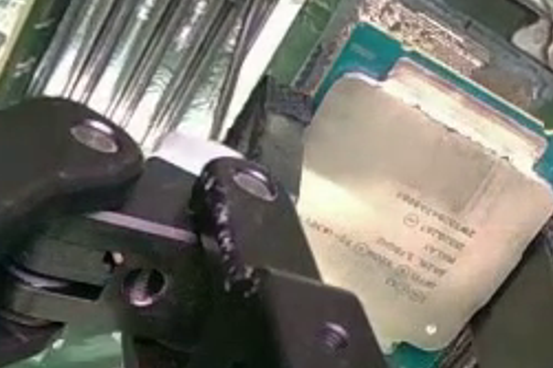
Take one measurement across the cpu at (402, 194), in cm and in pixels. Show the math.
True size ≈ 4.3 cm
Edges: (304, 131), (513, 266)
Size in the image = √((513 − 304)² + (266 − 131)²) = 249 px
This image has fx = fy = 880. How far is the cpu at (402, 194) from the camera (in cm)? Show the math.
Depth = focal length × true size / size in the image = 880 × 4.3 / 249 = 15.2 cm
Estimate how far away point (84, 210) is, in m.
0.101
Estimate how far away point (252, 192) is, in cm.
11.4
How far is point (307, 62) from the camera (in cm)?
19.9
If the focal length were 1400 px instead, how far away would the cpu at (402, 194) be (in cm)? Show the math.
Depth = focal length × true size / size in the image = 1400 × 4.3 / 249 = 24.2 cm
